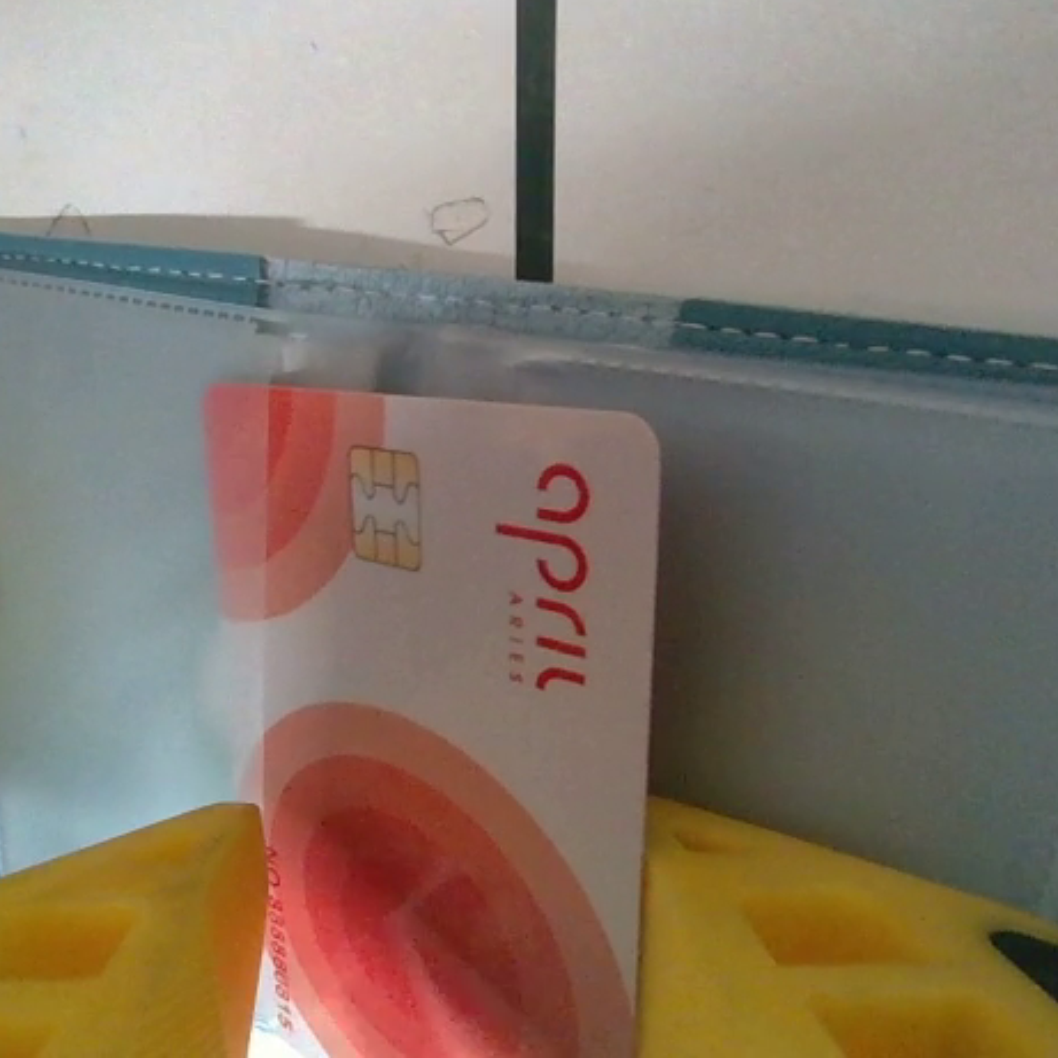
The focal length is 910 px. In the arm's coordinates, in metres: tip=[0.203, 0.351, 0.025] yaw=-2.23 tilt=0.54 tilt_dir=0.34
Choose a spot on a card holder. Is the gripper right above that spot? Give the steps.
Card holder: at (903, 611)
Going straight down, the gripper lands at: (430, 851)
Offset right in the image ≈ 0.041 m
Offset up in the image ≈ 0.027 m
Image right, in the arm's axes = (cos(yaw), sin(yaw)) = (cos(-2.23), sin(-2.23)) = (-0.612, -0.790)
Image up, in the arm's axes = (-sin(yaw), cos(yaw)) = (0.790, -0.612)
Move = offset right × image right + offset up × image up = 0.041 × (-0.612, -0.790) + 0.027 × (0.790, -0.612) = (-0.004, -0.049) m
Target = tip + move = (0.203, 0.351) + (-0.004, -0.049) = (0.199, 0.302) m
Distance to move = √((-0.004)² + (-0.049)²) = 0.049 m
Lined up (within 0.02 m)? 0.049 ≥ 0.02, so no
